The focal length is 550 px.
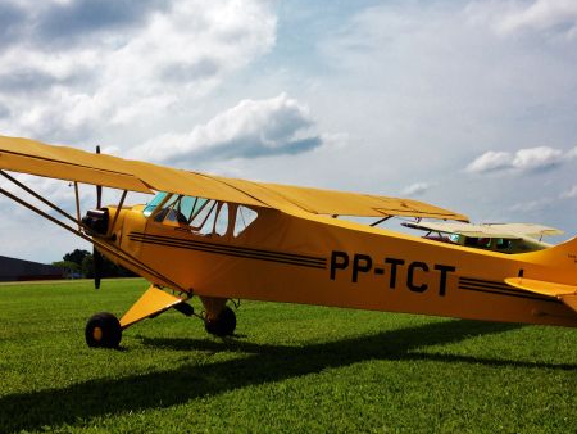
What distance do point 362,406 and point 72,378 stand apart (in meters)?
3.35

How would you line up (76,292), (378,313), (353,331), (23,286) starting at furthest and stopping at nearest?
(23,286) > (76,292) > (378,313) > (353,331)

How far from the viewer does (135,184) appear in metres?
6.66

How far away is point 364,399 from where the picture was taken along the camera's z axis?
4.96 meters

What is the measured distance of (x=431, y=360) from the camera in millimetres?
6823

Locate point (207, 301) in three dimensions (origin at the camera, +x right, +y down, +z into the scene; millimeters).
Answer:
(-1301, 1347, 8762)

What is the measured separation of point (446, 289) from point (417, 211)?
505 cm

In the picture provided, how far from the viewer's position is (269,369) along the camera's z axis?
255 inches

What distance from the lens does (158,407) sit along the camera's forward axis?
4839 millimetres

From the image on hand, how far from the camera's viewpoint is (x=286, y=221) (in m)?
7.72

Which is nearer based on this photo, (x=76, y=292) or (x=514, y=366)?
(x=514, y=366)

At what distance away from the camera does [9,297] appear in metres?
21.2

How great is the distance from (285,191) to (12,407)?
6.28 meters

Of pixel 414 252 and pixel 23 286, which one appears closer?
pixel 414 252

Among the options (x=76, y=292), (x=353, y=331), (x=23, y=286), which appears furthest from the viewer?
(x=23, y=286)

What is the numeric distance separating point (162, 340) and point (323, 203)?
384cm

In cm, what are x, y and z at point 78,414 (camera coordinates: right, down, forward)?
(-179, 168, 465)

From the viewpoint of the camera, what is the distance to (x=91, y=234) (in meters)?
8.13

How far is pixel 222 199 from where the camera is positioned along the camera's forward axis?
7285 mm

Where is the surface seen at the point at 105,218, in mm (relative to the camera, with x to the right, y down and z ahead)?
(-2829, 35, 8570)

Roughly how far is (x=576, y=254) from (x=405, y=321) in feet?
16.5

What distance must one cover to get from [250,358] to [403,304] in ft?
6.99

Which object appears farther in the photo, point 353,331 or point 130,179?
point 353,331
